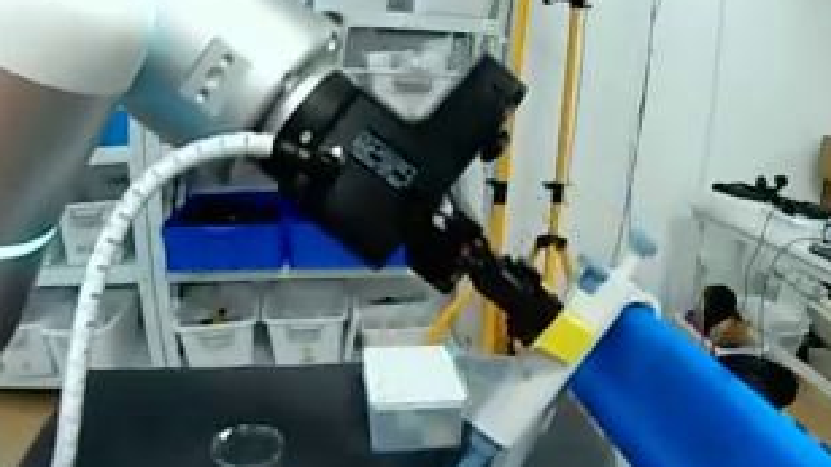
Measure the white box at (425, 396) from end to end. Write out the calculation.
True span ≈ 10.3 cm
Endpoints: (367, 402), (464, 393)
Span in pixels = sqrt((464 - 367)^2 + (402 - 393)^2) = 97 px
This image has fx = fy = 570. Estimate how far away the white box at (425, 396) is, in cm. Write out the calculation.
Depth = focal length * true span / span in pixels = 570 * 10.3 / 97 = 60.5 cm
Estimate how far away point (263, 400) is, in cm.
67.3
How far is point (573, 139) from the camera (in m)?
2.432
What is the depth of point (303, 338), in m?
1.953
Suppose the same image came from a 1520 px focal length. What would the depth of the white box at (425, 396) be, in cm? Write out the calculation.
Depth = focal length * true span / span in pixels = 1520 * 10.3 / 97 = 161.4 cm
